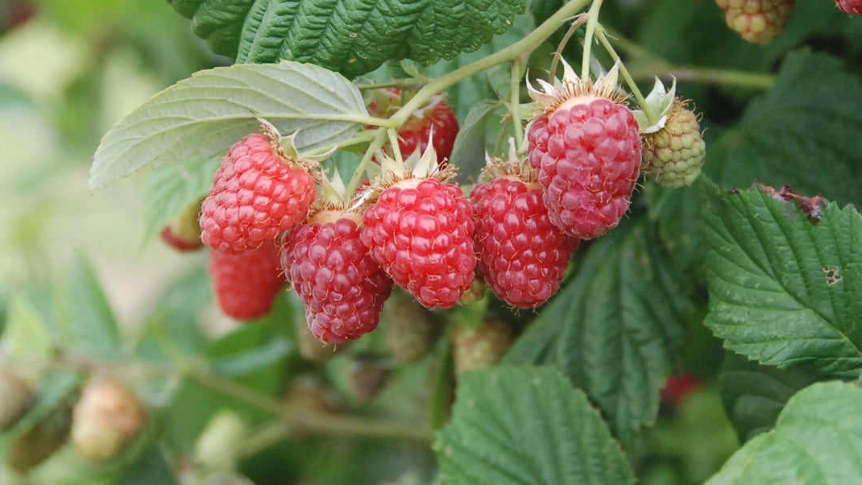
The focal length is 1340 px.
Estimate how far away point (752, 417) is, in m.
0.241
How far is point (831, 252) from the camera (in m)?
0.221
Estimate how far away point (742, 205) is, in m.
0.228
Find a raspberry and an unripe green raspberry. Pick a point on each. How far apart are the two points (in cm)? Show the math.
Raspberry: at (586, 159), depth ≈ 19.8 cm
Unripe green raspberry: at (674, 149), depth ≈ 21.3 cm
Offset in the image plane ≈ 1.5 cm
Depth offset = 21.3 - 19.8 = 1.5 cm
Total distance = √(offset in the image plane² + depth offset²) = √(1.5² + 1.5²) = 2.1 cm
